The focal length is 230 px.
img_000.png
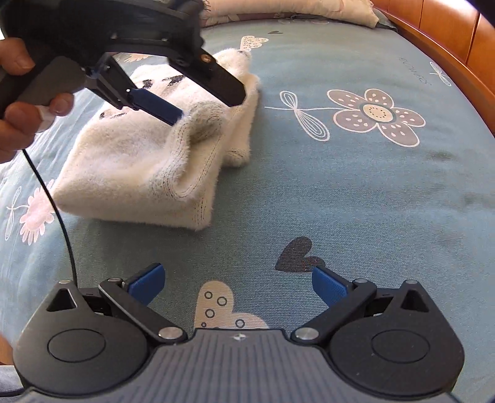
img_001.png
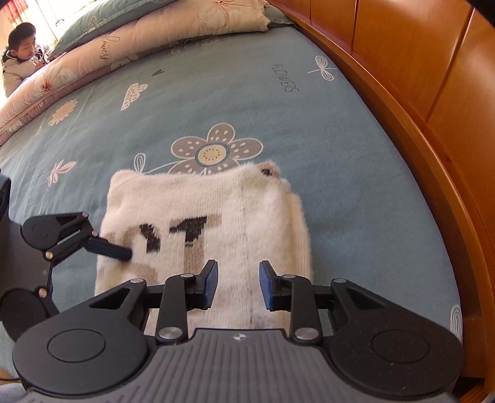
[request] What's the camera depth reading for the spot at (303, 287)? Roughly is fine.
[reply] 3 inches
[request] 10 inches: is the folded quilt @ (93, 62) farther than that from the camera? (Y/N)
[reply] Y
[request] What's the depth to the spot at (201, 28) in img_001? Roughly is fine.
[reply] 22 inches
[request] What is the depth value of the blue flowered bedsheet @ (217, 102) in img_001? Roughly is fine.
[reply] 16 inches
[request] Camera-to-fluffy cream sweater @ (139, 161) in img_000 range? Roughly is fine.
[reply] 8 inches
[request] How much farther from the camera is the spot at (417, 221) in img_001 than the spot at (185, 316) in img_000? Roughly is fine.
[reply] 3 inches
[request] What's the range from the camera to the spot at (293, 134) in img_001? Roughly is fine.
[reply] 14 inches
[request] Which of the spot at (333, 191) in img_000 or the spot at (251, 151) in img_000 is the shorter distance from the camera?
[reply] the spot at (333, 191) in img_000
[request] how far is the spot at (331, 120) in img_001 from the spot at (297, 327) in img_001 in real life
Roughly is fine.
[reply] 15 inches
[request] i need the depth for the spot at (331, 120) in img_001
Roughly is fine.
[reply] 14 inches
